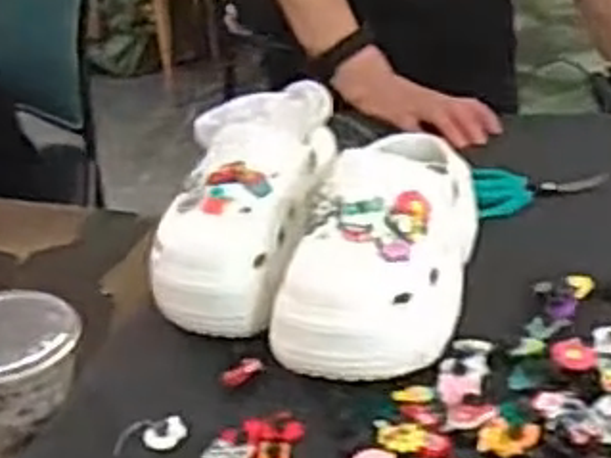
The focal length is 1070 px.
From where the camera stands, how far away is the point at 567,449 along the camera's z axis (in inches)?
26.28

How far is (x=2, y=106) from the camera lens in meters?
1.546

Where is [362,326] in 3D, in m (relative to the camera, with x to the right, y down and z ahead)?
(0.036, 0.063, 0.719)

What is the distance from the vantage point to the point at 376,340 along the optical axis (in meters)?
0.721

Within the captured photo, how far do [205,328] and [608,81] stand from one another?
0.896 metres

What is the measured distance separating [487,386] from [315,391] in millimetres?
112

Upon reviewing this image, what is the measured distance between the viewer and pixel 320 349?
72.1 cm

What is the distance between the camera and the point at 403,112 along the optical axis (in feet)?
3.575

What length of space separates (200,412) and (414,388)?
5.60 inches

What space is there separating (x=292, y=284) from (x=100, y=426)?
157mm

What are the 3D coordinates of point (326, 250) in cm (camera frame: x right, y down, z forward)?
(1.3, 1.3, 73.6)

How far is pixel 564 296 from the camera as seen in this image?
80.5cm

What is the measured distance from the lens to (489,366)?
74.2 cm

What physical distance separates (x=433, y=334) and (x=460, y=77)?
0.697 meters

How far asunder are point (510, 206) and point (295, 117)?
19.9cm

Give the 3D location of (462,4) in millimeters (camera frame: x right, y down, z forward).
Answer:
(198, -282, 1348)

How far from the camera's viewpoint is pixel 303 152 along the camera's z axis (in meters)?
0.875

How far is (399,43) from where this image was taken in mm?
1343
